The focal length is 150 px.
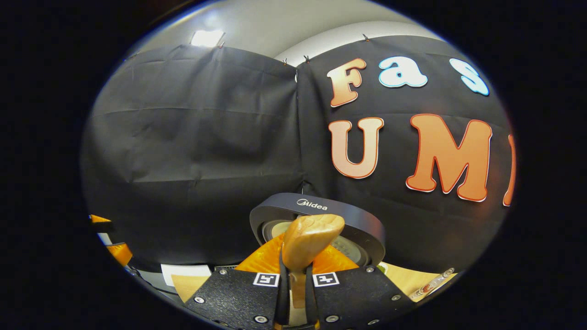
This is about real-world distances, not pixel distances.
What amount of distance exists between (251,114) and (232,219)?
726 millimetres

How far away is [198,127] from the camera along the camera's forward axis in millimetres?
662

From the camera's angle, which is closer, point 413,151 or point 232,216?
point 413,151

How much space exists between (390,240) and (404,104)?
0.657m

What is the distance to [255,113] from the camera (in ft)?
2.826

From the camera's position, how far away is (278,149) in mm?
1004

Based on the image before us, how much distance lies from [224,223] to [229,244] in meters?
0.151

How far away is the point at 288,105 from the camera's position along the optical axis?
102.3 cm

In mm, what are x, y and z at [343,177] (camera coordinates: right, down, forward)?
(264, 53, 760)

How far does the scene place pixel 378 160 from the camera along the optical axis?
563mm

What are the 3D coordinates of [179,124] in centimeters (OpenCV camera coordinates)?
(-62.4, -27.3, 59.3)

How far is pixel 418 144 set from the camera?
0.392m

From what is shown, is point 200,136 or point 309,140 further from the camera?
point 309,140

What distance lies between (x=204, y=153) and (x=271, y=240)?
2.577 ft

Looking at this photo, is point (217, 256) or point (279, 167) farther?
point (279, 167)

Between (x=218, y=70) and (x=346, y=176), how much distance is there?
3.467 feet

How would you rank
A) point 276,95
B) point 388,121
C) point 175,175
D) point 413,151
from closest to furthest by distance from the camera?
point 413,151 → point 388,121 → point 175,175 → point 276,95

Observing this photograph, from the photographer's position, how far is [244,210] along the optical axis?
0.814 meters

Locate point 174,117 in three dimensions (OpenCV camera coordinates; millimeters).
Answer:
(-658, -320, 557)

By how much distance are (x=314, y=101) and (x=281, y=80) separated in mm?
341

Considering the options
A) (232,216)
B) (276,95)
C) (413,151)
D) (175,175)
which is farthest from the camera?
(276,95)

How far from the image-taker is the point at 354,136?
67.5 centimetres

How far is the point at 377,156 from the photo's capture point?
1.859ft
